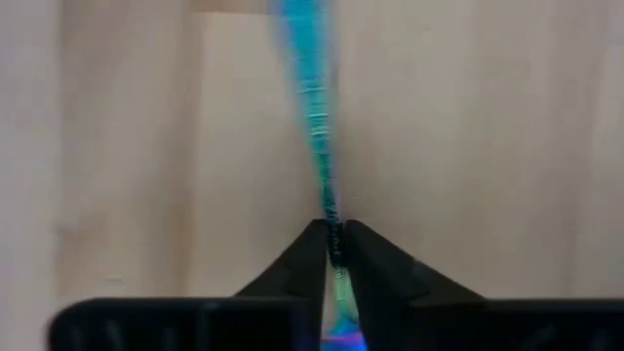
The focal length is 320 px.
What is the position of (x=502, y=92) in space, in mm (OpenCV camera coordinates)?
(63, -28, 103)

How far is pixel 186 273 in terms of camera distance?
0.366 ft

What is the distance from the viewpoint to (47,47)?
0.353ft

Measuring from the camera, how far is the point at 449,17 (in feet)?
0.335

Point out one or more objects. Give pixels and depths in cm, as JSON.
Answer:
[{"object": "teal handle", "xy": [314, 97], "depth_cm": 10.3}]

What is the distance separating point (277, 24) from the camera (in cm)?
10.4

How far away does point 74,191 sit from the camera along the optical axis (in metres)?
0.111

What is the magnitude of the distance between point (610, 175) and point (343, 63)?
0.096 meters

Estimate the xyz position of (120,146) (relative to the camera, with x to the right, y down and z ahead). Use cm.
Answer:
(-6.6, -1.1, 10.9)

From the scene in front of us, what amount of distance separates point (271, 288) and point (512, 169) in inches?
3.55

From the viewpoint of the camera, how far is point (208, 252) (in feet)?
0.363

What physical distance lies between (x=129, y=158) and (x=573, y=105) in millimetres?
150

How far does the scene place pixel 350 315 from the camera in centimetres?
10.6

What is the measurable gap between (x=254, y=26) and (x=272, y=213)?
0.205ft

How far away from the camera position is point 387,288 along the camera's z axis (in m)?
0.069
